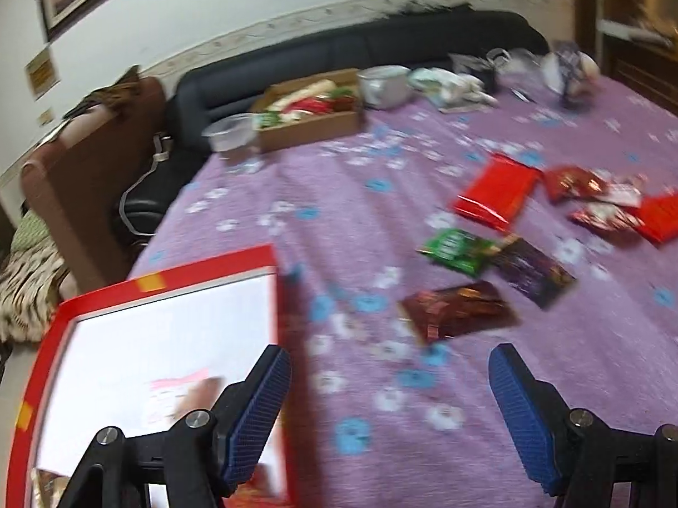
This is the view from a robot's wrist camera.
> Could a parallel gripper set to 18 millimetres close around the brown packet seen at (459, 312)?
No.
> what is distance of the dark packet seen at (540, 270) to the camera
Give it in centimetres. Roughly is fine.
24 centimetres.
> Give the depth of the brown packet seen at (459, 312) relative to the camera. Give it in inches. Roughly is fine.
8 inches.
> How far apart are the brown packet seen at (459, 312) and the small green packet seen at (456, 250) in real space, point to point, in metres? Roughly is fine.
0.06 metres.
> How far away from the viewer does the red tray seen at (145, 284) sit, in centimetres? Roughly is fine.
25 centimetres.
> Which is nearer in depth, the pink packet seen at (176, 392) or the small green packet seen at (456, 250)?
The pink packet.
